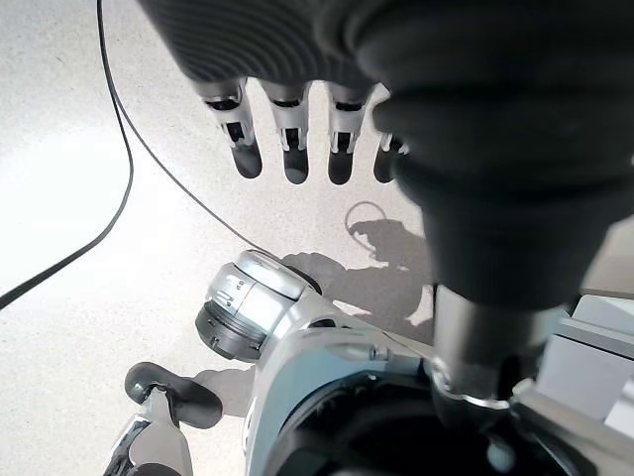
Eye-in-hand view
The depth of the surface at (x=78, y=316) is 0.545 m.
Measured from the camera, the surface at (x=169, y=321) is 0.583 m away.
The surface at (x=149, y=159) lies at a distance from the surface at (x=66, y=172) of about 0.134 m.
